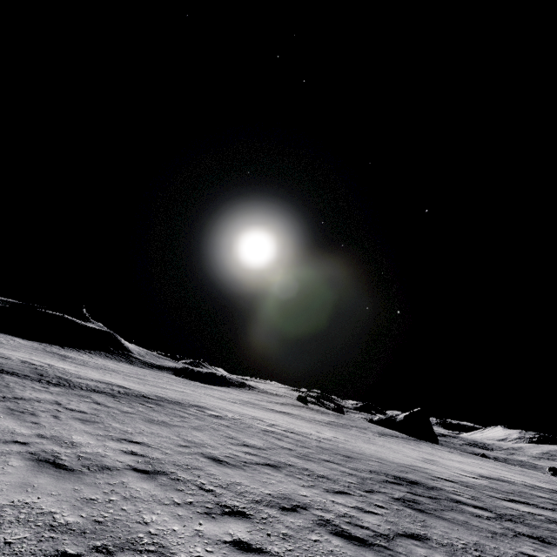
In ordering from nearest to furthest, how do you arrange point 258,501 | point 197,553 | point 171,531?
point 197,553 < point 171,531 < point 258,501

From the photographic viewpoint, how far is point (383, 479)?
1055 cm

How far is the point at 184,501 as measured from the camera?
5.04 metres

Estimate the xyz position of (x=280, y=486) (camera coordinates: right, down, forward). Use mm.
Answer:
(55, 5268, 7039)

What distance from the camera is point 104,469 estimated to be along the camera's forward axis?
5.55 m

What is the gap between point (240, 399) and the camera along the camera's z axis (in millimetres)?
33844

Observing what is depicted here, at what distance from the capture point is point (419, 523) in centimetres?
687

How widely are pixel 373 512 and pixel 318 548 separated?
3.17 metres

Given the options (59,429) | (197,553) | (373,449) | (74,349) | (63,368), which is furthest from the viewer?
(74,349)

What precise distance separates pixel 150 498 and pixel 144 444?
3348mm

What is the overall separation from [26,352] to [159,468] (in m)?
29.0

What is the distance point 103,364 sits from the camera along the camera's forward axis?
121 ft

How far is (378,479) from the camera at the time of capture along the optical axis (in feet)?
33.9

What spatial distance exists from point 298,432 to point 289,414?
13224 millimetres

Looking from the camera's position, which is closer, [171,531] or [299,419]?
[171,531]

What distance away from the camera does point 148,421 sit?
10570 mm

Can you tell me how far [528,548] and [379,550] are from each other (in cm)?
525

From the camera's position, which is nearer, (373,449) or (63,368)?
(373,449)

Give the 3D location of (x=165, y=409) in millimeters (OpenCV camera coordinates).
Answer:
(-5735, 6665, 14172)

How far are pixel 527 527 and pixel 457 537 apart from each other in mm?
4746

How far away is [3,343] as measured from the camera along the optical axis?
30734 mm

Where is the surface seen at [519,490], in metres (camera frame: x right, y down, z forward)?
(14.15, 12.46, 16.38)

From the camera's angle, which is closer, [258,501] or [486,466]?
[258,501]
